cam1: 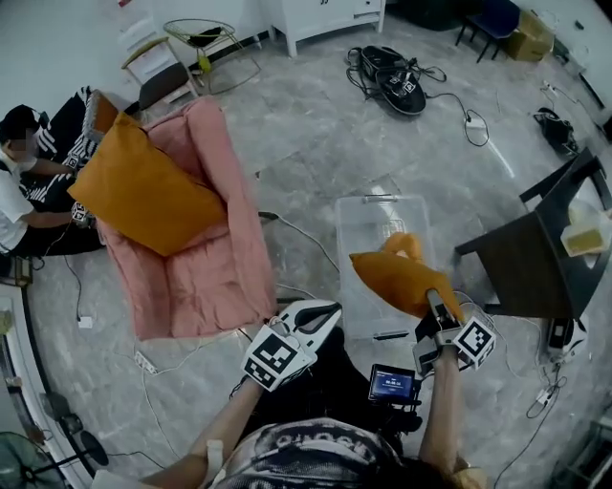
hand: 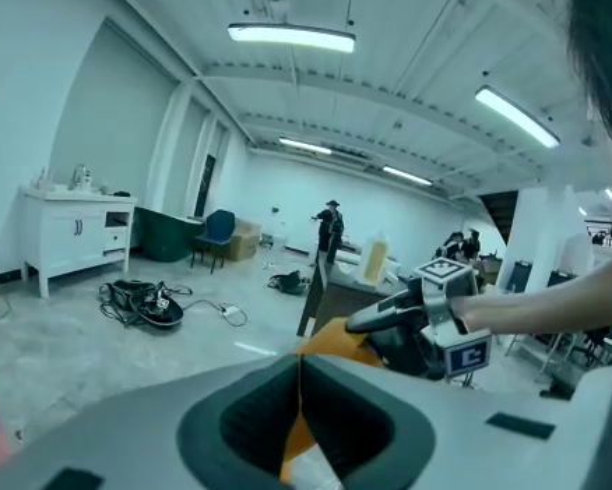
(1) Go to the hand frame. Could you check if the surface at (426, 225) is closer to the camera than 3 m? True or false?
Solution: false
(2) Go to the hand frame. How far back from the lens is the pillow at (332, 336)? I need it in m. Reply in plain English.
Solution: Maybe 0.27 m.
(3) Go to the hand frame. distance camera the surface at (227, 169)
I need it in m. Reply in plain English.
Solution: 4.15 m from the camera.
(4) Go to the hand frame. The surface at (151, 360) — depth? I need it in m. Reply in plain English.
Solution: 0.91 m.
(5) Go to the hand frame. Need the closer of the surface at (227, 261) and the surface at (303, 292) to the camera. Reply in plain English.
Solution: The surface at (303, 292) is closest.
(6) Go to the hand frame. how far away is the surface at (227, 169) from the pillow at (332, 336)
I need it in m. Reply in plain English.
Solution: It comes to 4.58 m.
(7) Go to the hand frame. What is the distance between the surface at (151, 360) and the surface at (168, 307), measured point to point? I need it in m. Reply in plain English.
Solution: About 0.50 m, straight-line.
